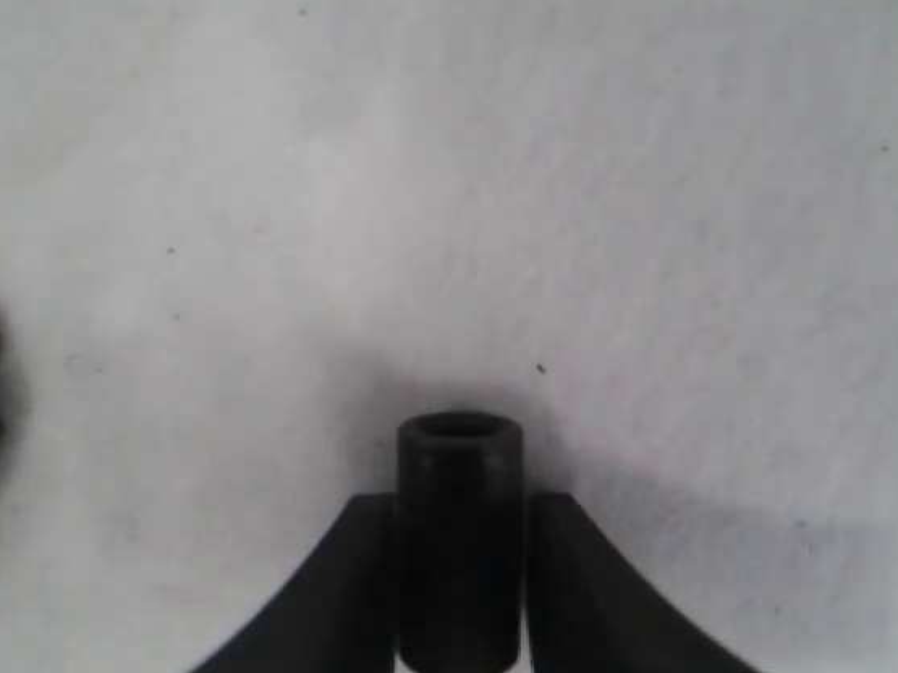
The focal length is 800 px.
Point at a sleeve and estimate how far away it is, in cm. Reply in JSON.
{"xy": [458, 555], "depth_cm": 10.3}
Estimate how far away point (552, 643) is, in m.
0.10
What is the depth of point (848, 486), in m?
0.12
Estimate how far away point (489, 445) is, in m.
0.10
